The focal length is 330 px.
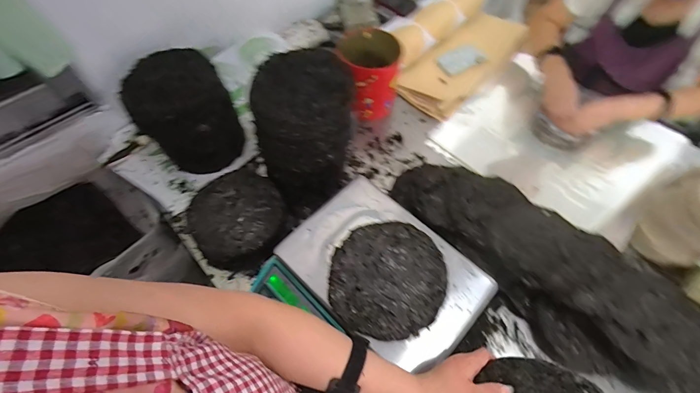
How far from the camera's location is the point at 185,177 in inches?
34.75

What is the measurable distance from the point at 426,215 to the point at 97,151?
0.98 metres

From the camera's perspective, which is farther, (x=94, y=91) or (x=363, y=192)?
(x=94, y=91)

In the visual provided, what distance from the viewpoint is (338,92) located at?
1.994 ft

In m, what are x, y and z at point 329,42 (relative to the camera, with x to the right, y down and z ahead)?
(-0.067, -0.503, 1.065)

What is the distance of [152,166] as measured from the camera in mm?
915

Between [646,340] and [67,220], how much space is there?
1.37 meters

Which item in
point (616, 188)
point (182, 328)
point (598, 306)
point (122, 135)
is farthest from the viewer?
point (122, 135)

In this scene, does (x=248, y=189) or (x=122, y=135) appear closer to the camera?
(x=248, y=189)

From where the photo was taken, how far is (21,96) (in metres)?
0.82

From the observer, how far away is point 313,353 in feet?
1.24

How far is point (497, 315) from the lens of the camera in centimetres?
70.0

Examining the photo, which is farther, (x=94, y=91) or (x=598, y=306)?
(x=94, y=91)

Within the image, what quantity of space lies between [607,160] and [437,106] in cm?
58.2

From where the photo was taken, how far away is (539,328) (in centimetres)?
67.8

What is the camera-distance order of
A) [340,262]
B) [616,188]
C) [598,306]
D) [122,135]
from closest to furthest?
[340,262] → [598,306] → [616,188] → [122,135]

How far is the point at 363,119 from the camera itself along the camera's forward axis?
0.93 meters

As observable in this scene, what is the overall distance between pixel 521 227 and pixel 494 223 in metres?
0.05

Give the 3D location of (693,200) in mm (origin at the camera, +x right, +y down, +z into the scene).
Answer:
(691, 8, 659)

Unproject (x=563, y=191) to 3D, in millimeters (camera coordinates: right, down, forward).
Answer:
(522, -11, 802)

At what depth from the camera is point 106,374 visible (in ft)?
0.59

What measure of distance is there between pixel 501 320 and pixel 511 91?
2.521 feet

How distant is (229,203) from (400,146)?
0.47 m
